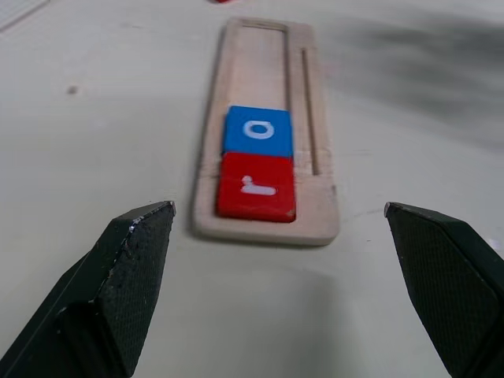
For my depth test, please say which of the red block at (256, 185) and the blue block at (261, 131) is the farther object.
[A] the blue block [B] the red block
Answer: A
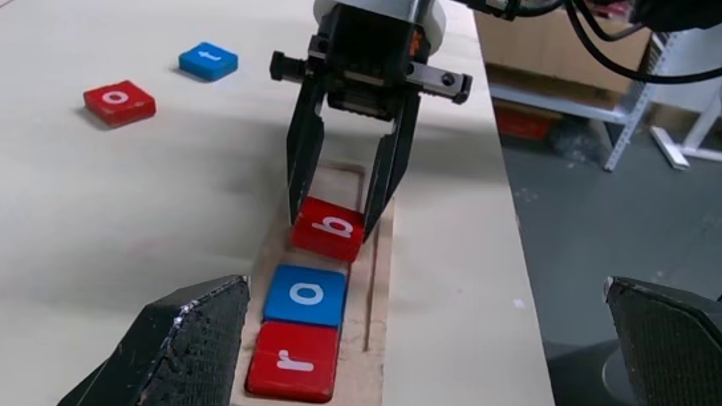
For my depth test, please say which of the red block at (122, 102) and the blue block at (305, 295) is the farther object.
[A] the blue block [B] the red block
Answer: B
